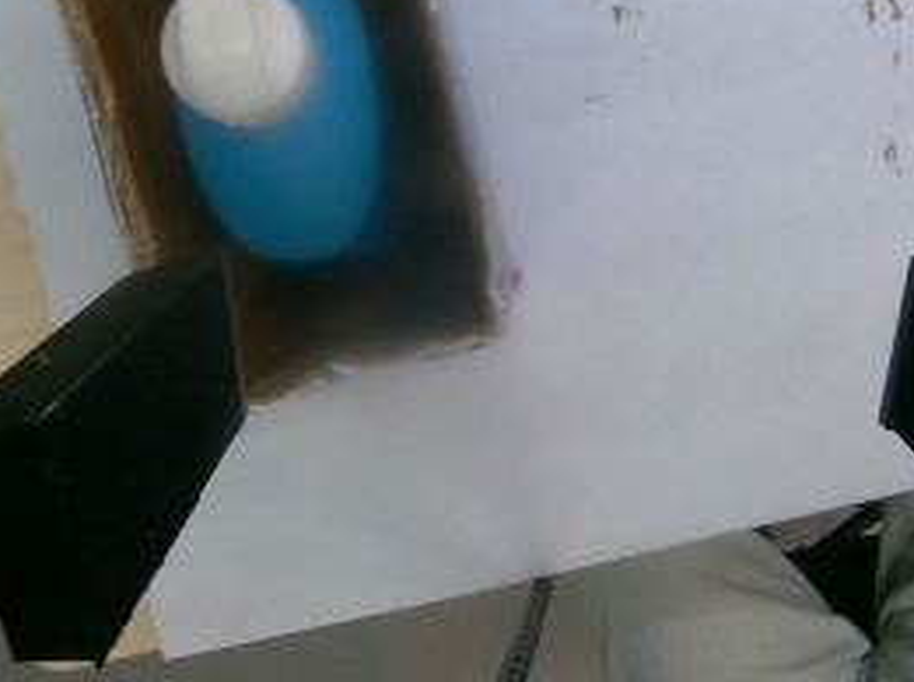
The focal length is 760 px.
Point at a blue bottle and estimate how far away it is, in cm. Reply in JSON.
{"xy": [267, 54], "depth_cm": 16.7}
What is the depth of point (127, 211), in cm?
20.6
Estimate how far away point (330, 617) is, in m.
0.38
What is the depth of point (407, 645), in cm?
104.4
